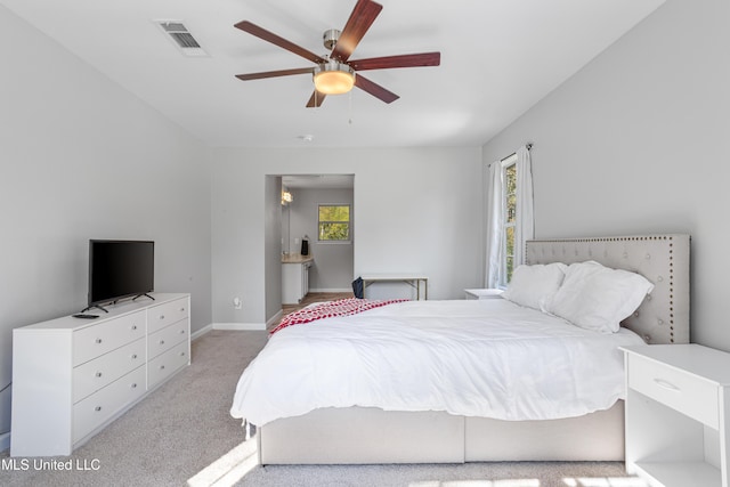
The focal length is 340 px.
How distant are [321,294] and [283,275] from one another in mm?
1582

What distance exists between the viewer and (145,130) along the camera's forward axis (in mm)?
3508

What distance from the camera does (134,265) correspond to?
9.62 ft

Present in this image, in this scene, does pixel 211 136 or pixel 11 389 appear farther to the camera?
pixel 211 136

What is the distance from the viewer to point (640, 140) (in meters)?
2.23

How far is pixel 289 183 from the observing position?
779 centimetres

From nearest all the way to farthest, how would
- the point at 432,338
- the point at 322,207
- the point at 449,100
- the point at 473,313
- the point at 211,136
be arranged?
the point at 432,338 → the point at 473,313 → the point at 449,100 → the point at 211,136 → the point at 322,207

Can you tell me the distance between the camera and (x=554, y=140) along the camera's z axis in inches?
125

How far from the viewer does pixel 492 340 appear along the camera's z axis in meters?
1.96

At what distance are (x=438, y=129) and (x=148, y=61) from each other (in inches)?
120

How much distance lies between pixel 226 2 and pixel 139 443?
2770mm

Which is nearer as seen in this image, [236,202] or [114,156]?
[114,156]

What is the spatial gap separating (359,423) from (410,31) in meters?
2.46

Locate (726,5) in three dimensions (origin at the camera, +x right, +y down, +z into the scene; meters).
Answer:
(1.78, -1.18, 1.71)

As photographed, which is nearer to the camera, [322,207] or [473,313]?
[473,313]

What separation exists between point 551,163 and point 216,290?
4.57 meters

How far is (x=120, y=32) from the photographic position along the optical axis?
91.7 inches

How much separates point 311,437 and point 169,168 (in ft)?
11.3

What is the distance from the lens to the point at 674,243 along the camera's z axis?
6.16ft

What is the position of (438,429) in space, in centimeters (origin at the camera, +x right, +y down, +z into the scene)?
(41, 104, 193)

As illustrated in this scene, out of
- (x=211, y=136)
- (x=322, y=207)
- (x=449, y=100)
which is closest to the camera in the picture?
(x=449, y=100)

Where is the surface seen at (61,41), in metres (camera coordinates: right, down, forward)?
(-2.18, -1.45, 2.47)

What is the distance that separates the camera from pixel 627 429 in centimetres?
182
